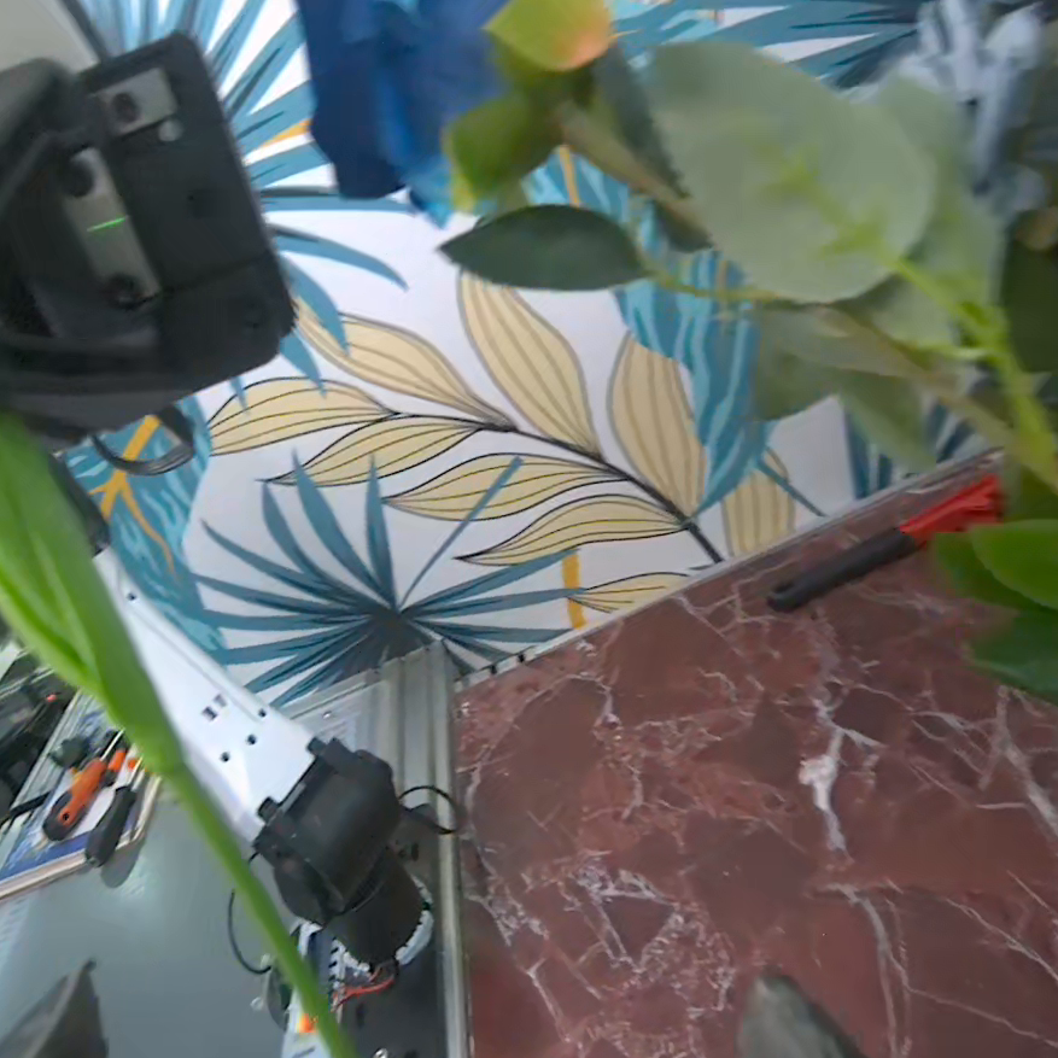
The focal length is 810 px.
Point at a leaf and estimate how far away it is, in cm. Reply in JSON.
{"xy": [808, 180], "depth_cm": 15.1}
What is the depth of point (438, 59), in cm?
15.1
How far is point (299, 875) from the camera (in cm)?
48.3
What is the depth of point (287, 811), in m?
0.486
